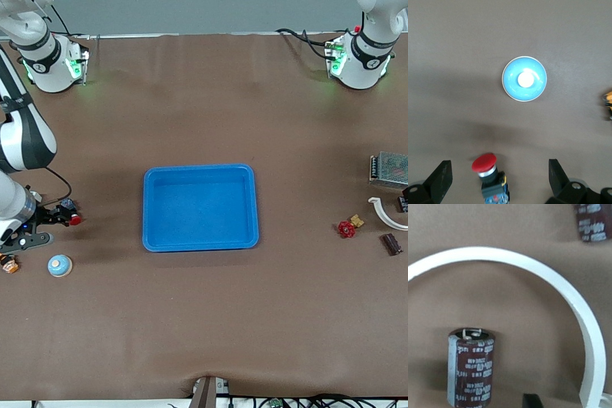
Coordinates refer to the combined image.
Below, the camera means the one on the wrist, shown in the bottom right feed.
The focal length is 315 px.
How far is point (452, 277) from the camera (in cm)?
20.9
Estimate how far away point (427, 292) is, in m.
0.21
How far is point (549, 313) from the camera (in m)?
0.21
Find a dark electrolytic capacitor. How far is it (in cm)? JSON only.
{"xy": [472, 369], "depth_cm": 19.2}
